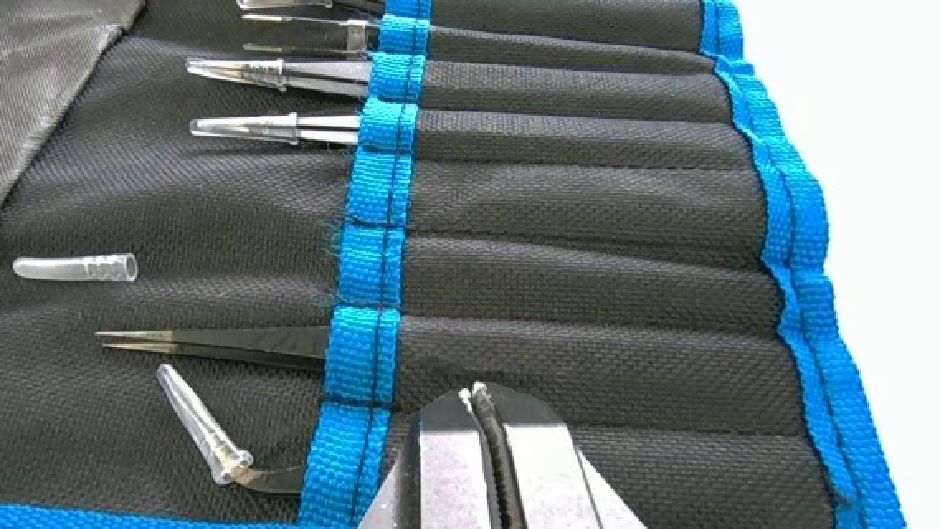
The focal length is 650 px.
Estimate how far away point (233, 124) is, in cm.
14.5
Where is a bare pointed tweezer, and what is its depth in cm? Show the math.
Position in the image: (347, 78)
Opposite edges: (205, 76), (369, 78)
Apparent size = √((369 − 205)² + (78 − 76)²) = 164 px
Real size ≈ 4.2 cm
Depth = focal length × real size ÷ apparent size = 650 × 4.2 ÷ 164 = 16.6 cm
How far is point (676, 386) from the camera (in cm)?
11.0
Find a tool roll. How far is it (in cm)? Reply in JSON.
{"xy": [570, 217], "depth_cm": 12.8}
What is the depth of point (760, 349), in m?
0.113
